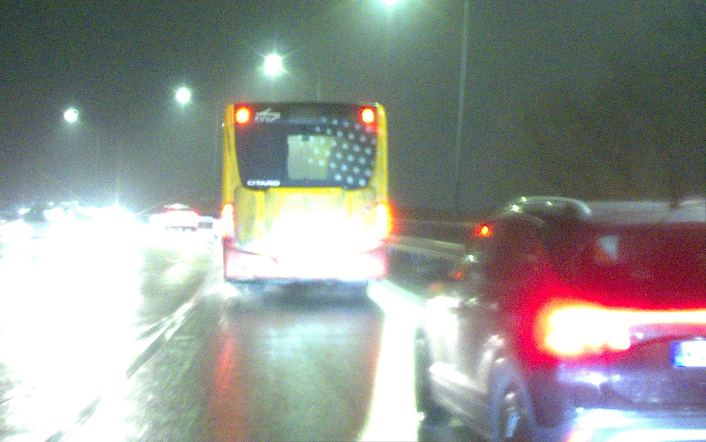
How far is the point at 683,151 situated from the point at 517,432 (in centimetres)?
3453

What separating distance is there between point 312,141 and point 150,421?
9791 millimetres

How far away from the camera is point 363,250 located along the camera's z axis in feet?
60.8

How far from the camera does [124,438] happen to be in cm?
839

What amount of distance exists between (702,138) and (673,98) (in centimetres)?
452

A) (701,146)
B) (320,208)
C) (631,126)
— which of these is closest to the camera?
(320,208)

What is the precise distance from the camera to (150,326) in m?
15.9

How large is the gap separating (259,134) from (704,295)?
1370 centimetres

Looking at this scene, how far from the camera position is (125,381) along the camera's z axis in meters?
11.2

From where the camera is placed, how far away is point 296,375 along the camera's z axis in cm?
1842

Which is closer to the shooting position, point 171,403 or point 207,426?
point 207,426

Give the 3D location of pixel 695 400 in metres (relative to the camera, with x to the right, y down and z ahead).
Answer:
(1.40, 0.74, 5.12)

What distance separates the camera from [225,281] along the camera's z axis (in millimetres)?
18592

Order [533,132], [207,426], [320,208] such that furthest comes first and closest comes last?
[533,132]
[320,208]
[207,426]

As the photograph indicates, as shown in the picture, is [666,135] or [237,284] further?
[666,135]

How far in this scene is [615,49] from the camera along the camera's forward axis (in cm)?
3862

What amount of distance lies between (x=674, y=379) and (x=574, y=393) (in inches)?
16.1

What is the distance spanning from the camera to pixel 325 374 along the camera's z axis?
60.5ft

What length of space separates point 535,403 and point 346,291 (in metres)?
12.9

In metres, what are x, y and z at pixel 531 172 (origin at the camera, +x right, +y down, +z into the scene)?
(5.87, -1.40, 40.84)

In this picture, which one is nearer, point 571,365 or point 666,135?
point 571,365

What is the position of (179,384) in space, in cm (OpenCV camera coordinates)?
(-148, 144, 1094)

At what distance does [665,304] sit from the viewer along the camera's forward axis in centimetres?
501
